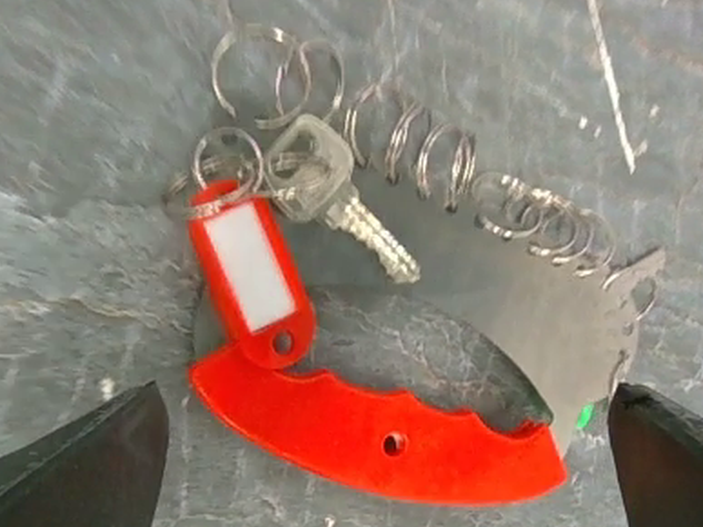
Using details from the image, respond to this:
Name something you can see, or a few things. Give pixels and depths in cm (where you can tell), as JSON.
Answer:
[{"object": "silvery coil", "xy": [456, 175], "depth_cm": 23.4}, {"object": "small silver key", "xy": [329, 198], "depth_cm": 21.5}, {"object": "keyring", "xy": [378, 435]}, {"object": "white label", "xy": [247, 284], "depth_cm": 19.9}]

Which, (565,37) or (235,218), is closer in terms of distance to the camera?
(235,218)

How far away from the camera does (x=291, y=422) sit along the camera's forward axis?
20.5 centimetres

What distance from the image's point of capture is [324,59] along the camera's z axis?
21.4 centimetres

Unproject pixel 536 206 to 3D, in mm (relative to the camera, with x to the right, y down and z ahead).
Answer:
(59, -18, 249)

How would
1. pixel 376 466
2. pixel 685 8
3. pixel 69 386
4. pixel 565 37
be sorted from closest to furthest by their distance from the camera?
pixel 69 386
pixel 376 466
pixel 565 37
pixel 685 8

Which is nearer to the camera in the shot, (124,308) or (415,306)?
(124,308)

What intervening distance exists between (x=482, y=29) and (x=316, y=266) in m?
0.089

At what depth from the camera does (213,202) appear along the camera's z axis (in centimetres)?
19.8

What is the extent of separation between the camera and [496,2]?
0.241 m

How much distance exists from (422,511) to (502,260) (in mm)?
80

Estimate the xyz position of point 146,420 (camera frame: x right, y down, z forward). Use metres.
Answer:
(-0.036, 0.028, 0.139)

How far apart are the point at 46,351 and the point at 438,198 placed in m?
0.114

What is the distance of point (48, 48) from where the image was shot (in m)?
0.182

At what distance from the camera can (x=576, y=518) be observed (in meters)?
0.260

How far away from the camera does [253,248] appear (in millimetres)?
201

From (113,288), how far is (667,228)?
0.635 feet

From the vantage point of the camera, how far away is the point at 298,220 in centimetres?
21.1
